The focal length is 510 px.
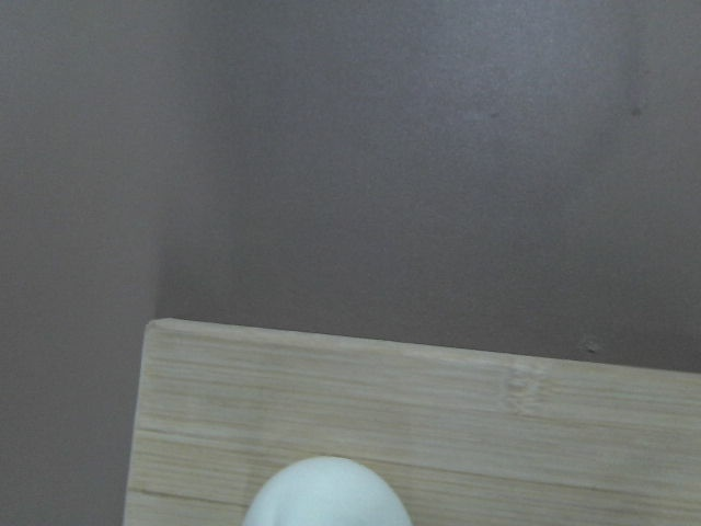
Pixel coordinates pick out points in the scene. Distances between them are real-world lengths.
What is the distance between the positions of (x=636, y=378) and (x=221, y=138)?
187 mm

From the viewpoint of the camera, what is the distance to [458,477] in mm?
183

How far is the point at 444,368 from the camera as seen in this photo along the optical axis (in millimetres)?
186

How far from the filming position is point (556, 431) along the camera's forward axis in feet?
0.594

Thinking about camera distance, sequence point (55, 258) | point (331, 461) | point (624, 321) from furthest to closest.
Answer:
point (55, 258)
point (624, 321)
point (331, 461)

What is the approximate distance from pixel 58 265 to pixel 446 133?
6.92 inches

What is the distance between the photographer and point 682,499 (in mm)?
176

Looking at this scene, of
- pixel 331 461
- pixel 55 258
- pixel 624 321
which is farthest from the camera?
pixel 55 258

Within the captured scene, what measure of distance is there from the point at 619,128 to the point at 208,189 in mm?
170

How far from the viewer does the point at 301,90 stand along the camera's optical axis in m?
0.215

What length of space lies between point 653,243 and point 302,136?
148mm

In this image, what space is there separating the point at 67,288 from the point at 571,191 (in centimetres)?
21.6

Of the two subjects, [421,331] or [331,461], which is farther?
[421,331]

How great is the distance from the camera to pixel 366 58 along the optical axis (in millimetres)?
213

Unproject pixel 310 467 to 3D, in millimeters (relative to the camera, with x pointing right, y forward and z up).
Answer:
(-14, 172, -70)

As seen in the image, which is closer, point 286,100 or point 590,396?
point 590,396

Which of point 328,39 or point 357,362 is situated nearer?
point 357,362

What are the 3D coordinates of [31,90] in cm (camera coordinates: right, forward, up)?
(-14.3, 22.5, 7.6)

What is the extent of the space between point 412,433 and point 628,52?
173 mm

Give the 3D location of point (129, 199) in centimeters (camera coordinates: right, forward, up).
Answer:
(-9.6, 21.9, 2.7)

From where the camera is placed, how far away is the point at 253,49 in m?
0.217

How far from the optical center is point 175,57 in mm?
220

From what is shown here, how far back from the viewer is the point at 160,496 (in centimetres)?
19.3
